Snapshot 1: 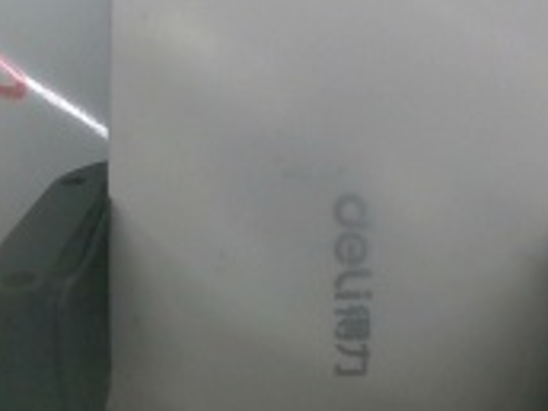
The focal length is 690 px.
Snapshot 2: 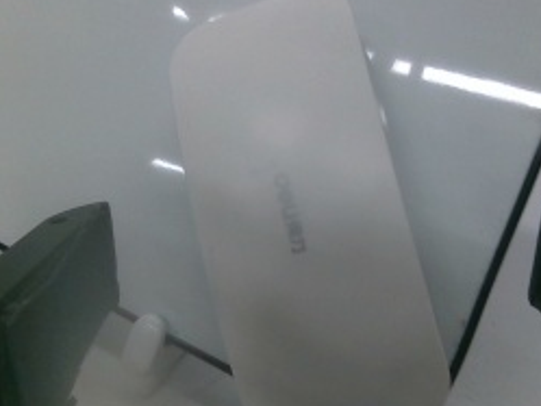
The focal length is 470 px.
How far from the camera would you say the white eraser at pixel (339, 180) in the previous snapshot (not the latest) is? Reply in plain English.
That's 87 mm.
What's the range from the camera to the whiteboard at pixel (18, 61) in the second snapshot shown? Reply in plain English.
197 mm, roughly.
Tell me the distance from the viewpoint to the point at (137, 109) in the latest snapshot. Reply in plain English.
Roughly 178 mm from the viewpoint.
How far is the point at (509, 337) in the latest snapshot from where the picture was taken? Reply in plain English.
Roughly 217 mm from the viewpoint.
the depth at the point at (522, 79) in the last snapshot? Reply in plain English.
It's 139 mm away.
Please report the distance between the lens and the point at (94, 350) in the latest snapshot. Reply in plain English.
Depth: 195 mm.
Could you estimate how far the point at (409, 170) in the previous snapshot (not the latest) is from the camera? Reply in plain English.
Around 87 mm.
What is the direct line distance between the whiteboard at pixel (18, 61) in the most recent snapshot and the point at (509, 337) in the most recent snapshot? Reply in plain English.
That's roughly 249 mm.
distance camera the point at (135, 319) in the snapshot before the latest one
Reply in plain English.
Estimated at 88 mm.
